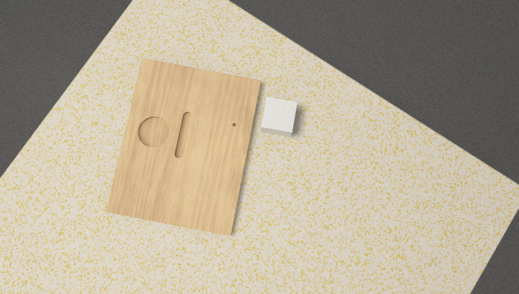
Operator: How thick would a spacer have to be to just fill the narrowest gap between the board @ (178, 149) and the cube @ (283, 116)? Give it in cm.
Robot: 1.1
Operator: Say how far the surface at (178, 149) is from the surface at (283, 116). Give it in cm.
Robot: 14.1
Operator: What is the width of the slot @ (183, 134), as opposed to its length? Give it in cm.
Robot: 1.1
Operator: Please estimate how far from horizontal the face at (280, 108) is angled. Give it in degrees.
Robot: 0
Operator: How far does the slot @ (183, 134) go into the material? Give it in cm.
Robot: 0.8
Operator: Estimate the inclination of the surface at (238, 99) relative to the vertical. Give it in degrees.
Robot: 90
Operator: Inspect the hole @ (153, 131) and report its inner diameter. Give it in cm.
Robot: 3.9
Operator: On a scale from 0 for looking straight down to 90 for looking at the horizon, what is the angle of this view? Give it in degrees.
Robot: 7
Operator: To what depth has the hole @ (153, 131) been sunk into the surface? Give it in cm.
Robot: 0.7
